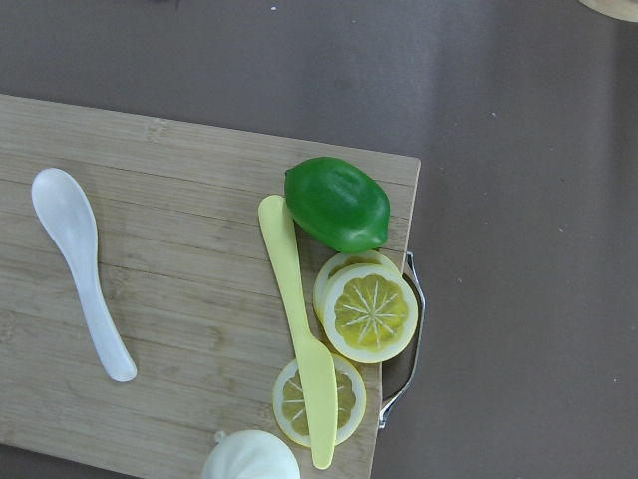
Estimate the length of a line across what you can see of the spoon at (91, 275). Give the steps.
Actual size ≈ 15.0 cm
Endpoints: (45, 168), (135, 375)
Size in the image = √((135 - 45)² + (375 - 168)²) = 226 px
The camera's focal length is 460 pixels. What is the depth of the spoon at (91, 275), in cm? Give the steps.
Distance = focal length × actual size / size in the image = 460 × 15.0 / 226 = 30.5 cm
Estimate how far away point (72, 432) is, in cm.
30.4
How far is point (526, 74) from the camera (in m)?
0.327
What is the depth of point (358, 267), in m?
0.287
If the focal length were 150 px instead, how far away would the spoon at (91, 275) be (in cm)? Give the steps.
Distance = focal length × actual size / size in the image = 150 × 15.0 / 226 = 10.0 cm
